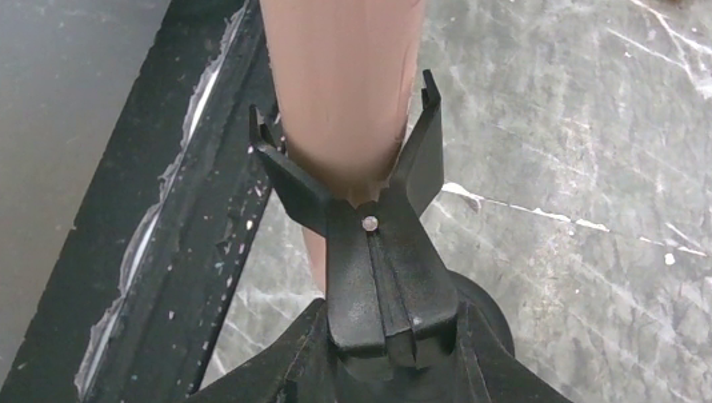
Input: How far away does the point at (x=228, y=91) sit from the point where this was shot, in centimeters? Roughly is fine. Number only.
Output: 42
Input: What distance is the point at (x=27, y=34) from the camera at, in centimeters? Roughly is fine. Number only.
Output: 46
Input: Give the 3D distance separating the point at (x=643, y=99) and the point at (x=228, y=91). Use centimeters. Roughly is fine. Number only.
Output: 28
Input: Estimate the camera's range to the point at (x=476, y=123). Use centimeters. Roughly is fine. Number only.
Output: 38
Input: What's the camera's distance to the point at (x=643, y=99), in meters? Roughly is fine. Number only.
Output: 0.37
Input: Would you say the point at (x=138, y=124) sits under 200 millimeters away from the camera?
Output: No
